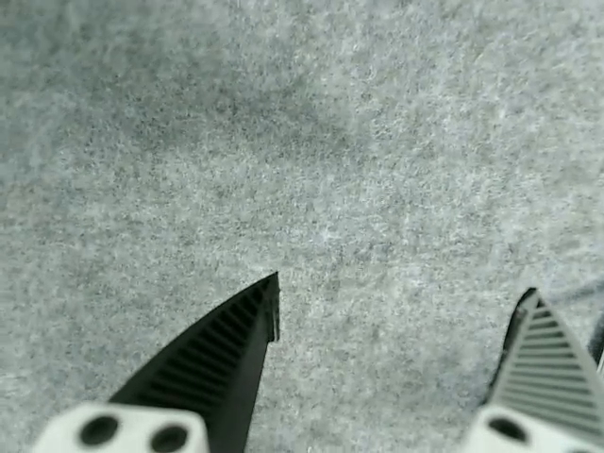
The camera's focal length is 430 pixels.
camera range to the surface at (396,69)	15 cm
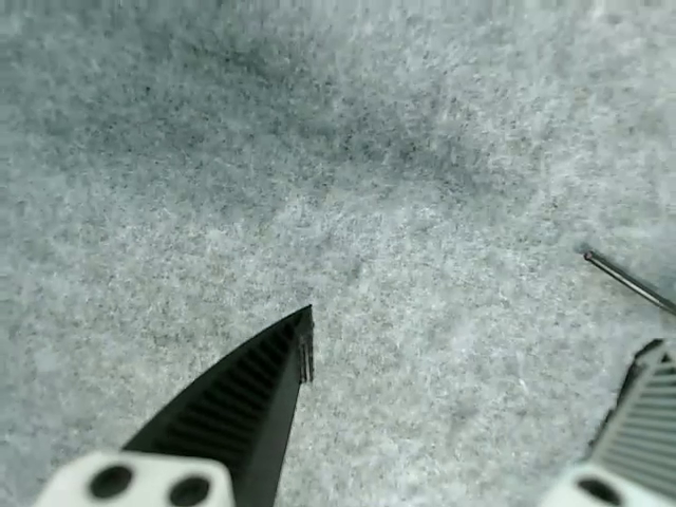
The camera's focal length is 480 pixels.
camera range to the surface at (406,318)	16 cm
